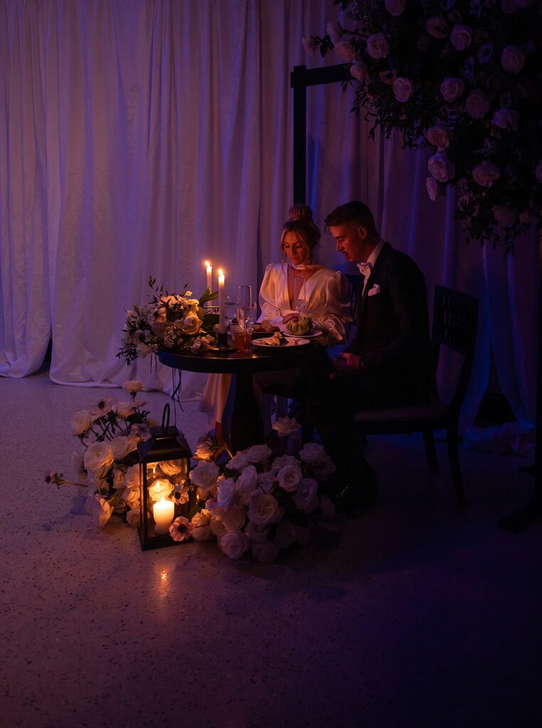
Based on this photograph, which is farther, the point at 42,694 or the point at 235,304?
the point at 235,304

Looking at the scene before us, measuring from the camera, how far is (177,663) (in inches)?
73.8

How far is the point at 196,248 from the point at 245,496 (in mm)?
2576

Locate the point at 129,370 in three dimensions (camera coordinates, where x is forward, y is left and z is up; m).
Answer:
(5.09, 1.06, -0.05)

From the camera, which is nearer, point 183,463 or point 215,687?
point 215,687

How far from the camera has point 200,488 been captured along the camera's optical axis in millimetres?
2570

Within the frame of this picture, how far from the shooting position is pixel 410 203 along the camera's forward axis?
3.92m

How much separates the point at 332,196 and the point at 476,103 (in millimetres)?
2043

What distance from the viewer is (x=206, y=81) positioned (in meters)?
4.51

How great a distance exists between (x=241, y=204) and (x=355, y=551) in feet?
8.66

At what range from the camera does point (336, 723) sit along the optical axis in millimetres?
1650

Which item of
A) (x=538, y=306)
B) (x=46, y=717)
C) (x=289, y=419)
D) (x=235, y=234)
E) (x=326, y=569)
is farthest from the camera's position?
(x=235, y=234)

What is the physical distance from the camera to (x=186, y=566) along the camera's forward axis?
242 centimetres

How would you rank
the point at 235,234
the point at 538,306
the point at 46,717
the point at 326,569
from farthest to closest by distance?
the point at 235,234 → the point at 538,306 → the point at 326,569 → the point at 46,717

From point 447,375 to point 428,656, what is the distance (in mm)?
2243

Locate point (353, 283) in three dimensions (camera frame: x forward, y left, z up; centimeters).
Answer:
(372, -45, 44)

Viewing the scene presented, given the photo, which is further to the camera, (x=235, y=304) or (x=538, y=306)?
(x=538, y=306)

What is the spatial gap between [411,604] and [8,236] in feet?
14.7

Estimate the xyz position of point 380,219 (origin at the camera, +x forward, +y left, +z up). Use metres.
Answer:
(4.00, -0.64, 0.85)

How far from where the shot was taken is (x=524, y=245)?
11.9ft

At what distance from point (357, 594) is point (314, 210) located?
99.9 inches

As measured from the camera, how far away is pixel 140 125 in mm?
4875

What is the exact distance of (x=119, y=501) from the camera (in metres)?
2.71
